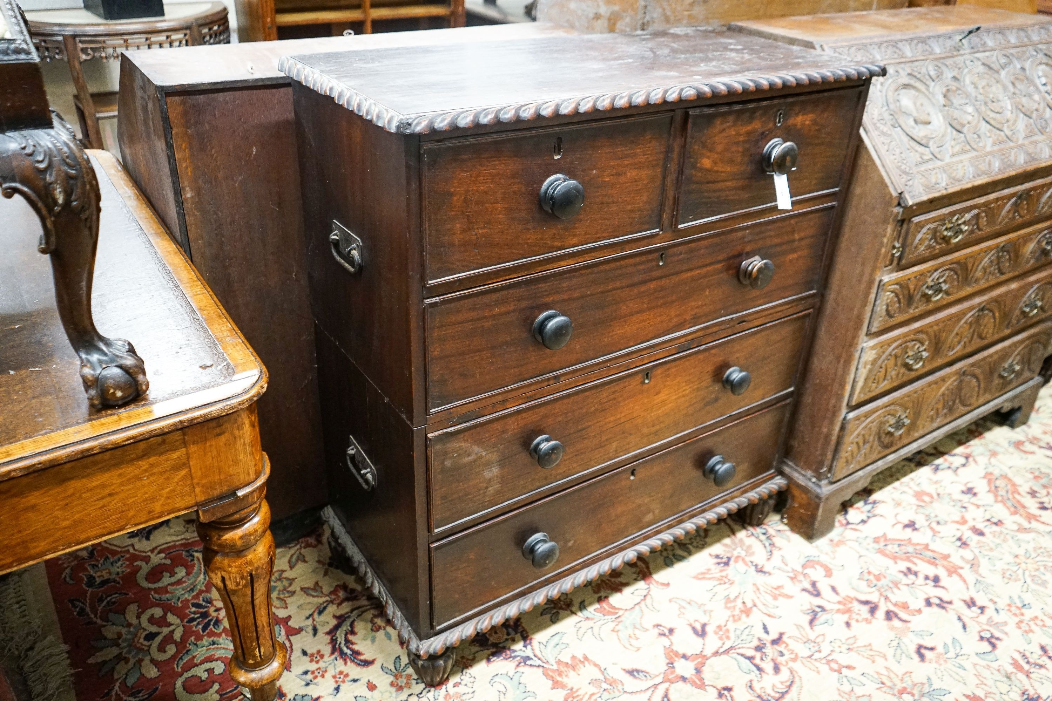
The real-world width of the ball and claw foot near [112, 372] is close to 0.09 meters.
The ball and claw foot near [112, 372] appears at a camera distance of 1.37 meters.
